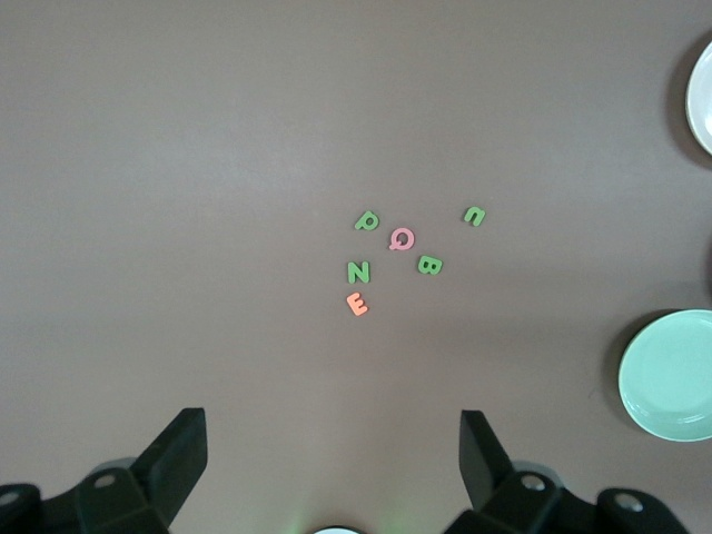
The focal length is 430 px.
Q: Quick check: how far is the spot at pixel [471, 147] from the spot at pixel [500, 408]?
(A) 20.3 centimeters
(B) 39.6 centimeters
A: B
Q: Find the distance between the spot at pixel [552, 373] and the spot at pixel [571, 272].
(A) 15.6 centimeters
(B) 23.1 centimeters
(C) 7.2 centimeters
(D) 10.6 centimeters
A: A
Q: How far does the spot at pixel [552, 373] lie from the point of view of this shot?
(A) 33.8 centimeters
(B) 125.2 centimeters
(C) 65.1 centimeters
(D) 17.6 centimeters
A: C
Q: Which lies at a shorter distance from the camera: the spot at pixel [471, 147] or the spot at pixel [110, 506]?
(A) the spot at pixel [471, 147]
(B) the spot at pixel [110, 506]
A: B
Q: How far off is the spot at pixel [110, 506] from the spot at pixel [387, 235]?
(A) 25.6 centimeters
(B) 55.7 centimeters
A: B
